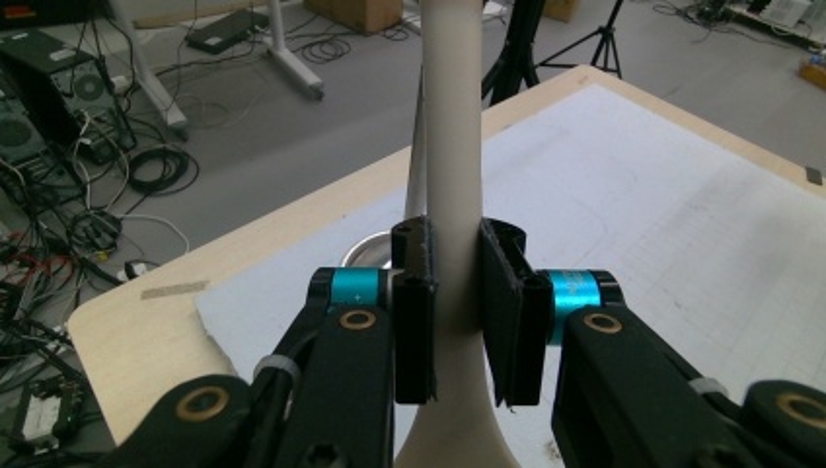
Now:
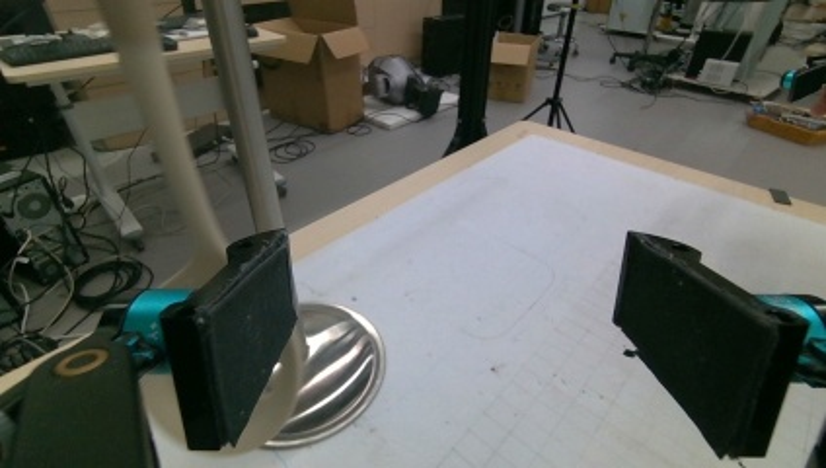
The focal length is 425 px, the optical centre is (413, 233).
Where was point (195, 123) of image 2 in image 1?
[231, 7]
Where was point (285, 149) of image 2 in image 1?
[320, 47]
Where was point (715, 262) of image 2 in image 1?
[742, 233]
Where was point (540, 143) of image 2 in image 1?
[600, 94]
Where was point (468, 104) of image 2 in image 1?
[519, 25]
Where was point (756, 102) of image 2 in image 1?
[816, 49]
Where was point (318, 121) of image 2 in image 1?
[355, 20]
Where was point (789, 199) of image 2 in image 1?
[822, 180]
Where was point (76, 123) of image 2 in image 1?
[119, 1]
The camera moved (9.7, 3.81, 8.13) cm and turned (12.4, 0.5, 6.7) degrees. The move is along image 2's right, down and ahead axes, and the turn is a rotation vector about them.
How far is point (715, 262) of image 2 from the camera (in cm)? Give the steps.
Match in image 1: (742, 233)
Lens distortion: small
Without the rotation = (742, 233) rotated by (-12.4, -0.5, -6.7) degrees = (744, 287)
Shift in x = 744 - 715 = 29 px
Pixels from centre = 744 - 413 = 331 px
Depth = (focal length * move right - pixels from centre * move ahead) / shift = (425 * 9.7 - 331 * 8.13) / 29 = (4122.5 - 2691.03) / 29 = 1431.47 / 29 = 49.4 cm
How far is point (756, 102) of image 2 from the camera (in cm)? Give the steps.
Match in image 1: (816, 49)
Lens distortion: small
Without the rotation = (816, 49) rotated by (-12.4, -0.5, -6.7) degrees = (762, 110)
Shift in y = 110 - 102 = 8 px, too small to triangulate
Depth by eye: about 281.3 cm
